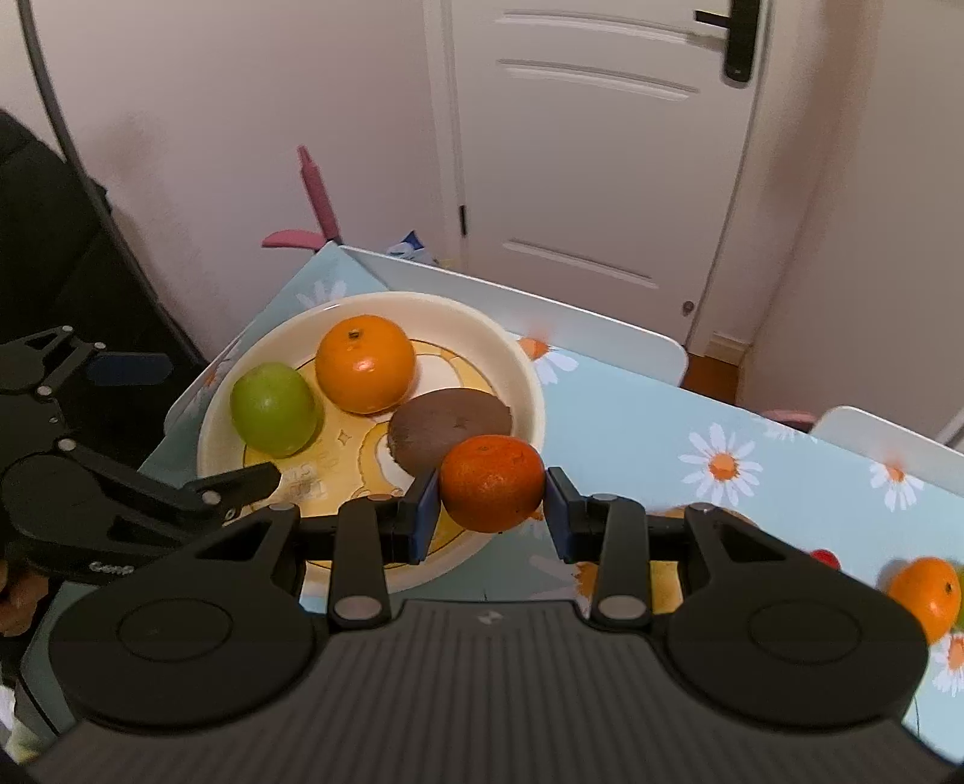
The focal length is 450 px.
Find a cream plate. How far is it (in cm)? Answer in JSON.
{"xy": [531, 374], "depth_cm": 25.3}
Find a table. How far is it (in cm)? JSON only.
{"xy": [633, 422], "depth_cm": 26.9}
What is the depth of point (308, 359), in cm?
30.1
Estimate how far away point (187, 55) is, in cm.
45.9
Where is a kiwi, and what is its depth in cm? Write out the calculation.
Position in the image: (449, 422)
Opposite edges: (391, 456), (496, 397)
Apparent size = √((496 − 391)² + (456 − 397)²) = 120 px
Real size ≈ 6.4 cm
Distance from the camera = focal length × real size ÷ apparent size = 450 × 6.4 ÷ 120 = 24.0 cm
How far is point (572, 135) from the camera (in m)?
1.028
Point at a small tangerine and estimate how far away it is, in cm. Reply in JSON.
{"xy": [491, 482], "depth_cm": 12.7}
